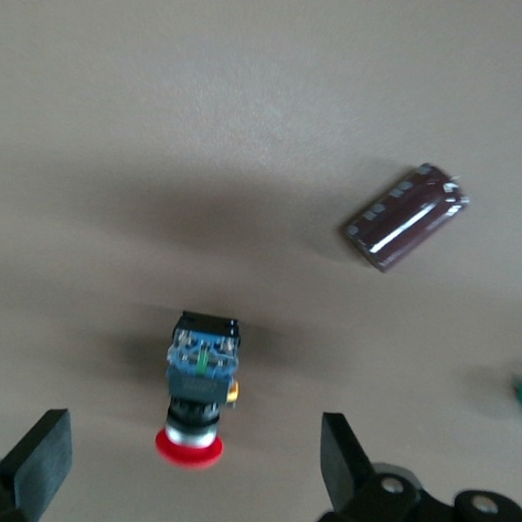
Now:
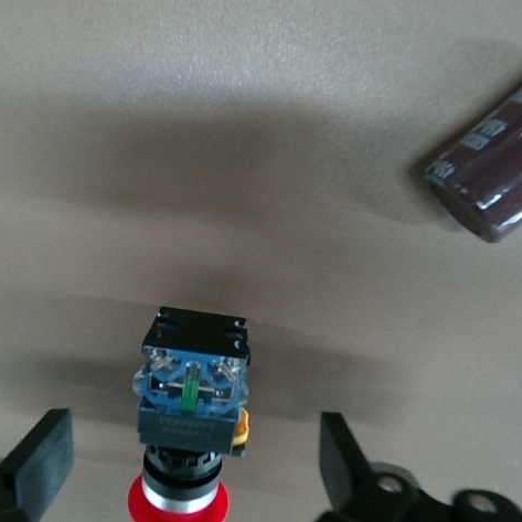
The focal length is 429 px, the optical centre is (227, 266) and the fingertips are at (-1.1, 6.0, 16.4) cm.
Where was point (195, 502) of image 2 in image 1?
[203, 438]
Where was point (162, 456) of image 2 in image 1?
[182, 405]
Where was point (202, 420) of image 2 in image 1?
[208, 380]
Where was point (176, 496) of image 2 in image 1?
[190, 432]
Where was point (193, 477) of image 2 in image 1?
[201, 420]
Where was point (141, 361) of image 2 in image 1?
[172, 339]
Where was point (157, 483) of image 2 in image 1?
[177, 424]
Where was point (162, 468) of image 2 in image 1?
[181, 414]
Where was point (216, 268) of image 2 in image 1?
[218, 285]
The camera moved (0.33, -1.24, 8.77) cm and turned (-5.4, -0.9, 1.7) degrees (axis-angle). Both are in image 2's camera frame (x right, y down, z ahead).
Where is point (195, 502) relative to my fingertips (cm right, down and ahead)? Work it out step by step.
In image 1: (203, 438)
Lens distortion: small
With the camera's turn undone = (203, 438) rotated by (5.4, 0.9, -1.7) degrees = (215, 393)
Disparity in y = 393 - 502 = -109 px
Pixels from centre = 393 - 266 = 127 px
Depth = (focal length · move down - pixels from centre · move ahead) / disparity = (429 · (-1.24) - 127 · 8.77) / (-109) = (-531.96 - 1113.79) / (-109) = -1645.75 / (-109) = 15.1 cm
Right of the camera = (x - centre x) · depth / focal length = (195 - 227) · 15.1 / 429 = -1.1 cm
Down from the camera = (y - centre y) · depth / focal length = (502 - 266) · 15.1 / 429 = 8.3 cm
From the fingertips = (right, down, depth) - fingertips = (-1.1, 8.3, 15.1) - (-1.1, 6.0, 16.4) = (0.0, 2.3, -1.3) cm
Between the fingers? no
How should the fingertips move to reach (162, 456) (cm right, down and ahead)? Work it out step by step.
In image 1: (182, 405)
Lens distortion: small
With the camera's turn undone = (182, 405) rotated by (5.4, 0.9, -1.7) degrees = (193, 362)
Disparity in y = 362 - 456 = -94 px
Pixels from centre = 362 - 266 = 96 px
Depth = (focal length · move down - pixels from centre · move ahead) / disparity = (429 · (-1.24) - 96 · 8.77) / (-94) = (-531.96 - 841.92) / (-94) = -1373.88 / (-94) = 14.6 cm
Right of the camera = (x - centre x) · depth / focal length = (162 - 227) · 14.6 / 429 = -2.2 cm
Down from the camera = (y - centre y) · depth / focal length = (456 - 266) · 14.6 / 429 = 6.5 cm
From the fingertips = (right, down, depth) - fingertips = (-2.2, 6.5, 14.6) - (-1.1, 6.0, 16.4) = (-1.1, 0.5, -1.8) cm
Between the fingers? yes
